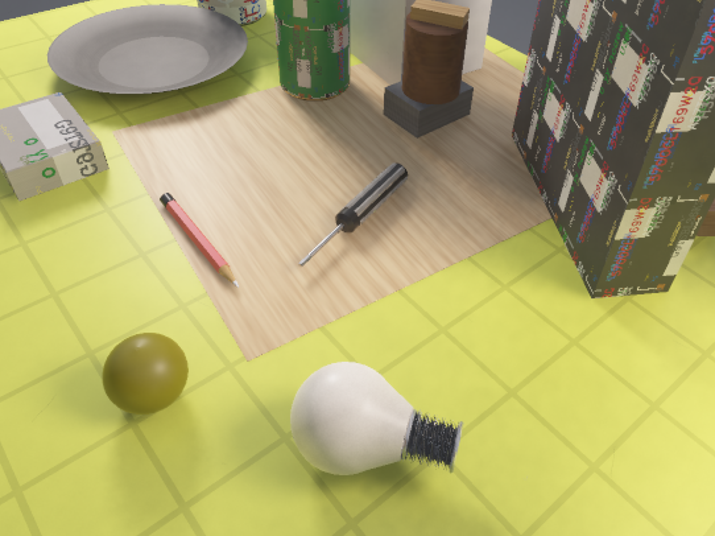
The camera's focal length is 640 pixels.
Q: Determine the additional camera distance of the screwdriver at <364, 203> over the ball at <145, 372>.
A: 12.3 cm
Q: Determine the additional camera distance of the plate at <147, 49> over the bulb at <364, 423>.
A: 33.6 cm
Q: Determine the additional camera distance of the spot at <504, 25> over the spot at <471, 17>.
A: 180.1 cm
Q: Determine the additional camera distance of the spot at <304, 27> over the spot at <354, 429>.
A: 22.6 cm
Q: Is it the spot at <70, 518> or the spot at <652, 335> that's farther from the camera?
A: The spot at <652, 335>
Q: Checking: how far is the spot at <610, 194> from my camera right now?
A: 37.9 cm
